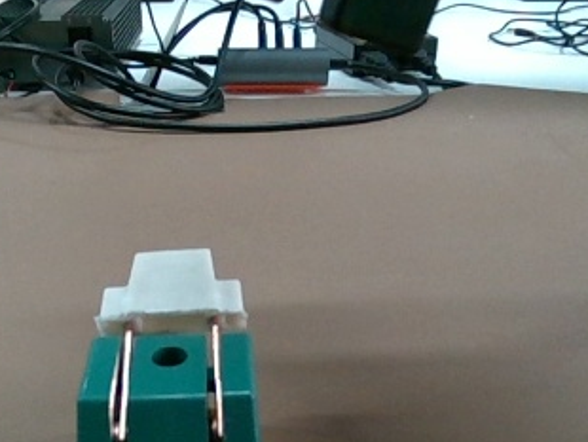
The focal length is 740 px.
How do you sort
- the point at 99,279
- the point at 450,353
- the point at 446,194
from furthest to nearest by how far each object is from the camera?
the point at 446,194 > the point at 99,279 > the point at 450,353

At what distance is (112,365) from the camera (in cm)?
17.1

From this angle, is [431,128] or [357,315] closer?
[357,315]

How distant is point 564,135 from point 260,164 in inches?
8.39

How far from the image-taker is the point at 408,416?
23.4cm

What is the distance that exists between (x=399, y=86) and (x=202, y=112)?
187mm

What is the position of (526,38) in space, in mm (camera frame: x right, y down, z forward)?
(266, -207, 882)

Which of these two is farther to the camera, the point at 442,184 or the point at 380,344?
the point at 442,184

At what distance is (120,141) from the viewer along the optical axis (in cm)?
48.5

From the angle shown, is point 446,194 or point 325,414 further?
point 446,194

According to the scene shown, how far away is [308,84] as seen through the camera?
0.628m

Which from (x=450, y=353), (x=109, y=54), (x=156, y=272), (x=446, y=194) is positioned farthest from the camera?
(x=109, y=54)

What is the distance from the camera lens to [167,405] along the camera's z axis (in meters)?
0.160

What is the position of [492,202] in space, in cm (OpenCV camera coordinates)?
(10.5, -0.9, 40.1)

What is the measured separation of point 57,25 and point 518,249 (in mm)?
434

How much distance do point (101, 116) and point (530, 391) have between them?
36.0 centimetres

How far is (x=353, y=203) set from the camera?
0.394 metres

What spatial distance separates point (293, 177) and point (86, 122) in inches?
6.98

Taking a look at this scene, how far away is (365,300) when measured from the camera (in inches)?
11.83

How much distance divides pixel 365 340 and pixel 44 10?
0.510m

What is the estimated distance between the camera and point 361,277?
1.049ft

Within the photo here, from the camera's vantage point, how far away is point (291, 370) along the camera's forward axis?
25.5 cm

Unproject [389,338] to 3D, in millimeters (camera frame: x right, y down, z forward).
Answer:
(36, 44, 275)
